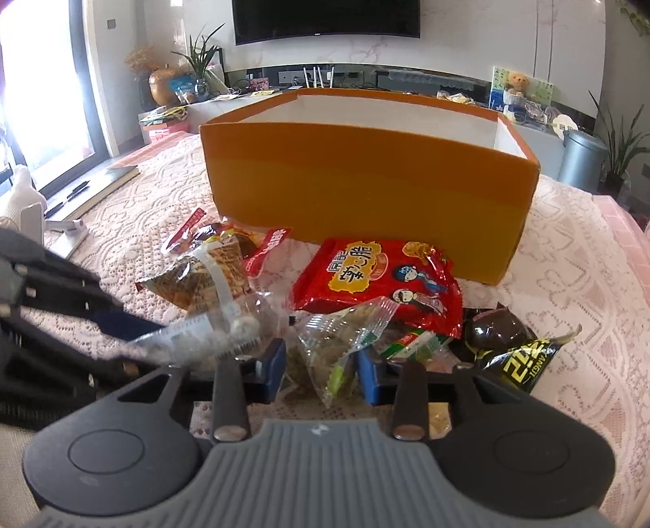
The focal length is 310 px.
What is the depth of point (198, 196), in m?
0.38
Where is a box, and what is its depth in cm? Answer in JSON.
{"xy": [366, 187], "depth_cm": 23.0}
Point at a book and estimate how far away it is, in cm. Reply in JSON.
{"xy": [101, 183], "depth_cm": 44.9}
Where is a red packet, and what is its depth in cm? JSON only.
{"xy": [378, 280], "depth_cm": 21.1}
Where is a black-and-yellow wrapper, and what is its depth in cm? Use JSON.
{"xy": [512, 345], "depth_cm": 16.0}
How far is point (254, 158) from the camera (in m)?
0.25
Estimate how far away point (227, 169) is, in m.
0.27
